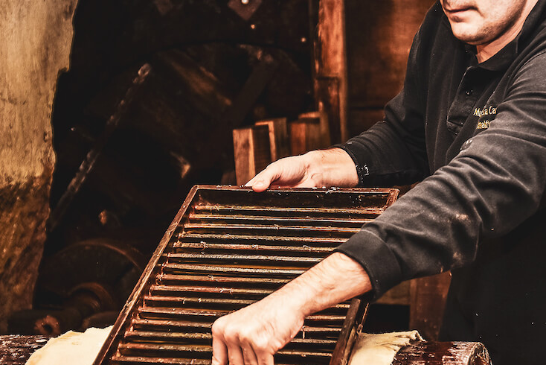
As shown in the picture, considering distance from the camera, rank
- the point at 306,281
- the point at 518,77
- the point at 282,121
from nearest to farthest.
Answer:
the point at 306,281 → the point at 518,77 → the point at 282,121

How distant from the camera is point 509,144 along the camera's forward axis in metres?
1.47

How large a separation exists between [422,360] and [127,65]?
3.54 m

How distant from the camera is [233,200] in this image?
191 centimetres

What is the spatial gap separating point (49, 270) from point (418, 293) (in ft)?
6.03

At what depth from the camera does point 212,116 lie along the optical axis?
462 cm

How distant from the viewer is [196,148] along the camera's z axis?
4.63 metres

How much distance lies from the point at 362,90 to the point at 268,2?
0.88 meters

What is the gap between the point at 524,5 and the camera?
1.83m

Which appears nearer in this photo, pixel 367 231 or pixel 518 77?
pixel 367 231

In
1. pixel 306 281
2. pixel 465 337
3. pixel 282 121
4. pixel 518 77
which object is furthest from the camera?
pixel 282 121

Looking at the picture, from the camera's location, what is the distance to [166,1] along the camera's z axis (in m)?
4.62

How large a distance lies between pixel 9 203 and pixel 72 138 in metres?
0.82

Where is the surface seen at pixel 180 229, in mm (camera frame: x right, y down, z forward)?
(-212, 106, 1830)

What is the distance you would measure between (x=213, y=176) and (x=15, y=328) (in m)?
1.51

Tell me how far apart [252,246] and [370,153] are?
0.63 meters

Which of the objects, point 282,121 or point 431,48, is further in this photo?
point 282,121

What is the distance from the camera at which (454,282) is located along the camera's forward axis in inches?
81.6

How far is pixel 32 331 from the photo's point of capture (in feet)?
11.3

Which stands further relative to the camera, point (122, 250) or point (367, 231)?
point (122, 250)

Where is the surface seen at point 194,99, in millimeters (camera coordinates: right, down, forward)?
(-461, -488, 4646)

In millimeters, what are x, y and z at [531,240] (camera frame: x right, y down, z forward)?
(579, 129, 1769)

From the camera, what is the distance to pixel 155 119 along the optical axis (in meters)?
4.65
